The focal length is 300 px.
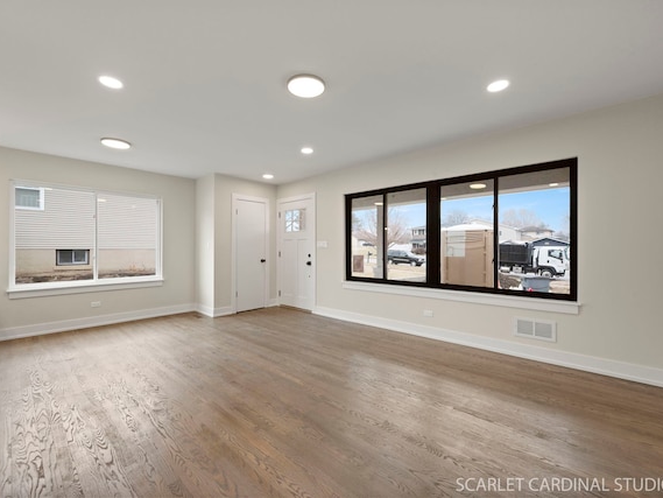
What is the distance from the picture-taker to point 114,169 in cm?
483

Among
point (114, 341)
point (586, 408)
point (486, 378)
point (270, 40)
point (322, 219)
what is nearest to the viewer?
point (270, 40)

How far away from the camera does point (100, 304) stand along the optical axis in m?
4.67

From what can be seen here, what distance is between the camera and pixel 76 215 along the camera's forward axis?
4.50 meters

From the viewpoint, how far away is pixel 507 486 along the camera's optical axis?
1579mm

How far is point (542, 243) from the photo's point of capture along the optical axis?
11.2ft

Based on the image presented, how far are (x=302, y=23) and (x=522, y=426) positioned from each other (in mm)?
3038

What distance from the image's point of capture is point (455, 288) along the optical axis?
3997 millimetres

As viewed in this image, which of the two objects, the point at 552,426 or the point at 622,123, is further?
the point at 622,123

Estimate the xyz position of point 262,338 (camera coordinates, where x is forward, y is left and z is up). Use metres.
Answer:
(4.06, 0.96, -1.24)

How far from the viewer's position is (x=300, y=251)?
598 cm

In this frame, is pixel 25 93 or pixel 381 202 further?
pixel 381 202

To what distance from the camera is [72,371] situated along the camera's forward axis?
2.90 metres

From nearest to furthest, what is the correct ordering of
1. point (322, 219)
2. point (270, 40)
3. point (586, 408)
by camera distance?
point (270, 40), point (586, 408), point (322, 219)

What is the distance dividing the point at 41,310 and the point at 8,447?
10.6 feet

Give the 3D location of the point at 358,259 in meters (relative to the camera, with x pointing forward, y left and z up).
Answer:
(5.13, -0.45, -0.18)

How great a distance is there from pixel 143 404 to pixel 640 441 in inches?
138

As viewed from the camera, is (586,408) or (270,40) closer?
(270,40)

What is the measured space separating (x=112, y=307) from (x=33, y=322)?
3.09 feet

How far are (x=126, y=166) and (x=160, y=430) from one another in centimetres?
451

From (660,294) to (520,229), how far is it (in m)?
1.26

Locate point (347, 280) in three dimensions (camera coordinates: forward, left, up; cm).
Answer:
(518, -27, -55)

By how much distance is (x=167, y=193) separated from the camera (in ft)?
17.8
